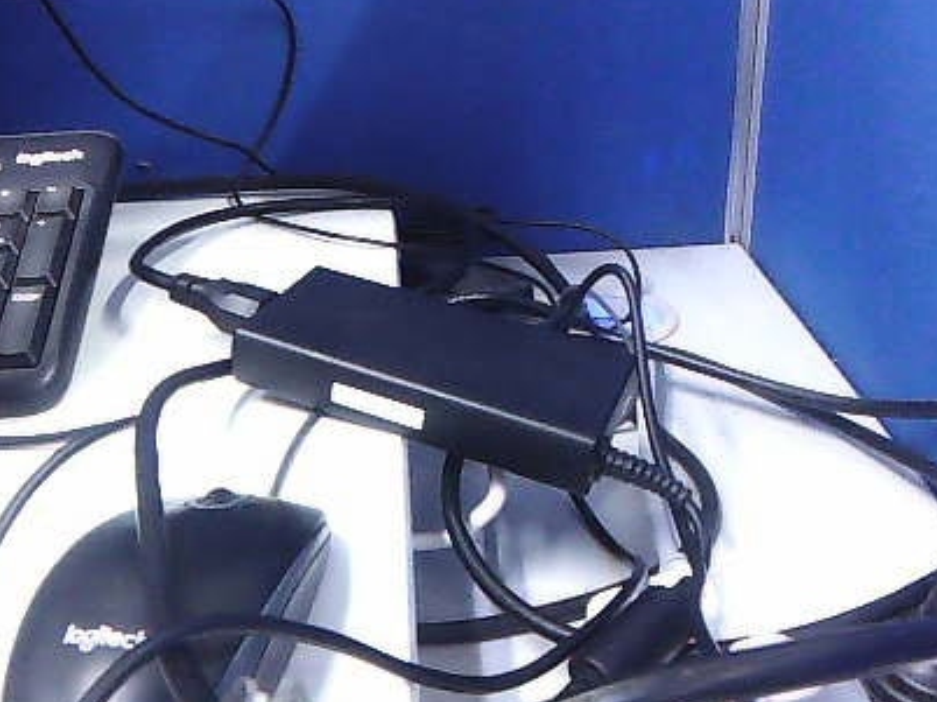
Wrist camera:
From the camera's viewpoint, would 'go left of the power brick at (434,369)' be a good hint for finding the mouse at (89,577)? Yes.
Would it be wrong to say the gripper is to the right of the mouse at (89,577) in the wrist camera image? No.
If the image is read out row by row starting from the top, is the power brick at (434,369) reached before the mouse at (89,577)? Yes.
